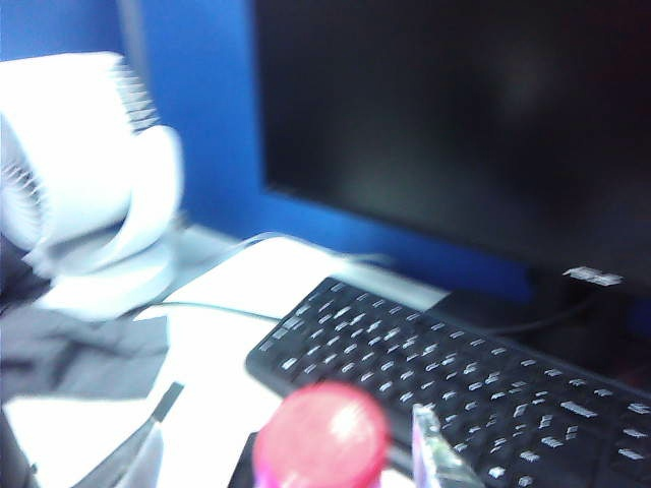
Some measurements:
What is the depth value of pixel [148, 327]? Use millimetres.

About 476 mm

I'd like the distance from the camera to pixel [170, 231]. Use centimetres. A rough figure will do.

About 77 cm

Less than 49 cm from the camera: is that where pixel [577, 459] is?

Yes

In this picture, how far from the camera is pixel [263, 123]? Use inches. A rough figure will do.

About 17 in

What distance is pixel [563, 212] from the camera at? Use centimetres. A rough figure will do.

About 33 cm

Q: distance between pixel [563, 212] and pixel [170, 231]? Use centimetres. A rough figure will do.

About 62 cm

